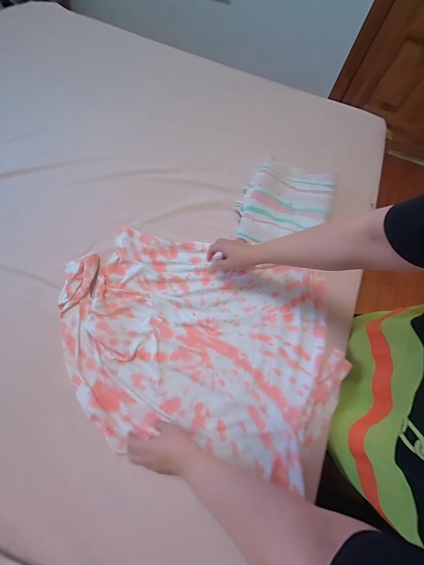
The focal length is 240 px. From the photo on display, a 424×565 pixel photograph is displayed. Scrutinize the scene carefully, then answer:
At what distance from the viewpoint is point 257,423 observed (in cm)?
55.4

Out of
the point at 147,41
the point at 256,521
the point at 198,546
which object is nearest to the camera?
the point at 256,521

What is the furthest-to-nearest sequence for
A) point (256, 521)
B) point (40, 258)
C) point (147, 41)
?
point (147, 41), point (40, 258), point (256, 521)

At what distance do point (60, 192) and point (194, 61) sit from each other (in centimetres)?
73.2

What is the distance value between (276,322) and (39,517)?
0.693m

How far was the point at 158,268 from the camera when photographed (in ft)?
2.259

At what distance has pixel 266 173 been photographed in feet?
2.439

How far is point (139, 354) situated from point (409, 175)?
198.2 centimetres

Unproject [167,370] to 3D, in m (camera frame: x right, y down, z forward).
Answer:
(-0.113, 0.225, 0.599)

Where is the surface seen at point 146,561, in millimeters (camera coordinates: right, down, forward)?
(-139, 596, 502)

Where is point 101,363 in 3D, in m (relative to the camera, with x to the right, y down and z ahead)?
(-0.278, 0.203, 0.592)

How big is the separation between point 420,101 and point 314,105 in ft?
2.815

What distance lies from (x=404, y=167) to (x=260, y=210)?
1478 millimetres

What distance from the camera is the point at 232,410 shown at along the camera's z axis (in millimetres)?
570

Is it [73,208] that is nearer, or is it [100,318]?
[100,318]

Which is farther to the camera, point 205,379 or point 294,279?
point 294,279

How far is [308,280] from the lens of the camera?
67.2 centimetres

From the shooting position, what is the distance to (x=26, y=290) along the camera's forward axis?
66.1 cm

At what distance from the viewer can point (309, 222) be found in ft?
2.310

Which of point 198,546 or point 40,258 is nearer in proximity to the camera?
point 198,546

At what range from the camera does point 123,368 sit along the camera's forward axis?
23.35 inches

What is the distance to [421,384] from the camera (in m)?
0.455

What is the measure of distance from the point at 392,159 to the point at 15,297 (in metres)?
2.095
